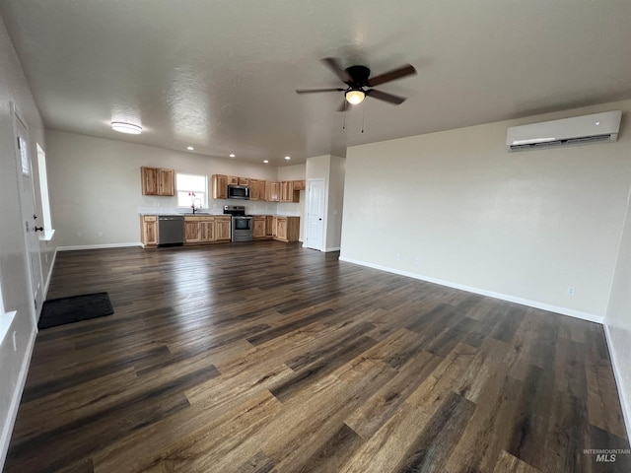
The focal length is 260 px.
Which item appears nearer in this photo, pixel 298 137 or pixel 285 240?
pixel 298 137

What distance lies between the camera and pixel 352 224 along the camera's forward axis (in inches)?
246

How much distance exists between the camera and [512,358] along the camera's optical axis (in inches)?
99.0

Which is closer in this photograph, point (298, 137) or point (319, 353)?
point (319, 353)

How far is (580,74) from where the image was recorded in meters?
2.61

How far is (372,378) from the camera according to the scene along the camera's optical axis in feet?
6.97

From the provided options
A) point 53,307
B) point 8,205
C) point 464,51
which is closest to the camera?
point 8,205

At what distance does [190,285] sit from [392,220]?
398 centimetres

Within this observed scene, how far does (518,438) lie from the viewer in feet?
5.36

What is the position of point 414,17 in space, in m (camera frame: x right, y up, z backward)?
(0.73, 1.63, -1.94)

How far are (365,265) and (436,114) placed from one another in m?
3.29

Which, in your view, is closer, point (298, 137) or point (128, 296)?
point (128, 296)

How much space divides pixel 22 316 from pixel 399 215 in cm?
531

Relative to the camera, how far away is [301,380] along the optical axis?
6.74 ft

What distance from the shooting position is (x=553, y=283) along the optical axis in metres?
3.71

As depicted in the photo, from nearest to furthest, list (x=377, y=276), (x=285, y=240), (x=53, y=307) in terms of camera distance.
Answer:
(x=53, y=307) → (x=377, y=276) → (x=285, y=240)

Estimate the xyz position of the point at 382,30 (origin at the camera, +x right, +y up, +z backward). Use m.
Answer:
(0.53, 1.65, -2.09)

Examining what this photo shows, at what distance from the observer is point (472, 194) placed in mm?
4375

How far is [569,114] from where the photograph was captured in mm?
3463

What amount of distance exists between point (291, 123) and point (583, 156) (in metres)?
4.16

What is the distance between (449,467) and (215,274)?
4.27 metres

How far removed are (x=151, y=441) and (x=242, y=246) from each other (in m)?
6.57

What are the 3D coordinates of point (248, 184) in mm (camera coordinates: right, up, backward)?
(-2281, 1774, -8977)
